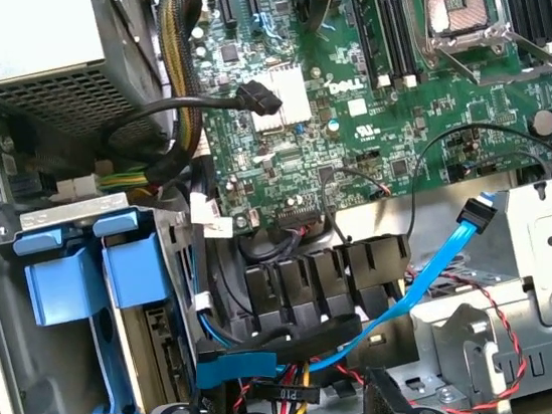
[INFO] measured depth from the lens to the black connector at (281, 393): 173 mm
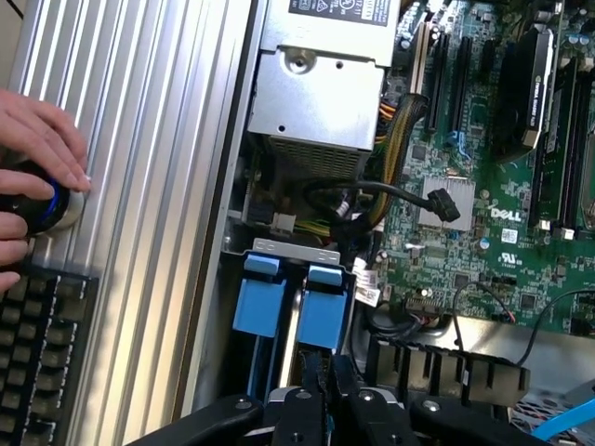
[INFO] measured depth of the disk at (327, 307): 183 mm
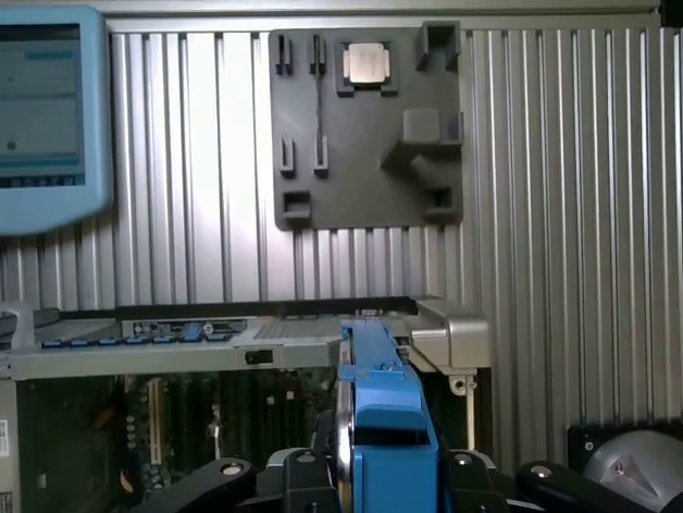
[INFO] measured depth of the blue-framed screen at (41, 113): 423 mm
